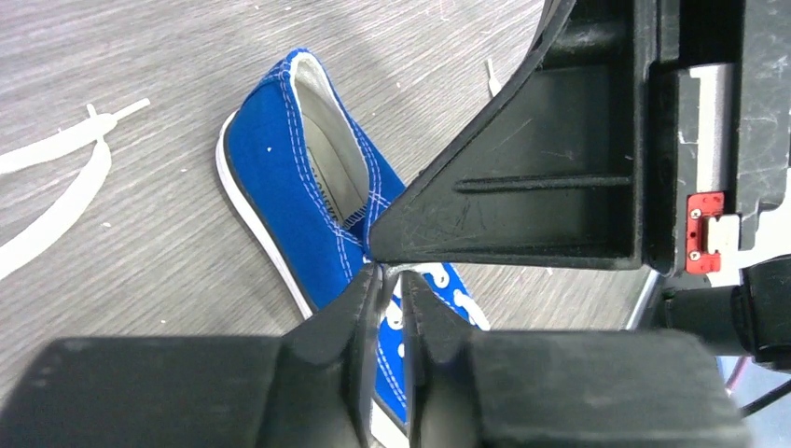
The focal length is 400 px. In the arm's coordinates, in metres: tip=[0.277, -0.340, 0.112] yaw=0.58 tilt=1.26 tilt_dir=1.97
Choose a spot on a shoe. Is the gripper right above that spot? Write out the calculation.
Shoe: at (312, 182)
Going straight down, the gripper lands at: (386, 274)
Error right in the image ≈ -0.021 m
Error up in the image ≈ 0.048 m
Image right, in the arm's axes = (cos(yaw), sin(yaw)) = (cos(0.58), sin(0.58)) = (0.836, 0.548)
Image up, in the arm's axes = (-sin(yaw), cos(yaw)) = (-0.548, 0.836)
Move = error right × image right + error up × image up = -0.021 × (0.836, 0.548) + 0.048 × (-0.548, 0.836) = (-0.044, 0.029) m
Goal = tip + move = (0.277, -0.340) + (-0.044, 0.029) = (0.233, -0.311) m
Length of the move = √((-0.044)² + 0.029²) = 0.053 m
Lined up (within 0.02 m)? 0.053 ≥ 0.02, so no
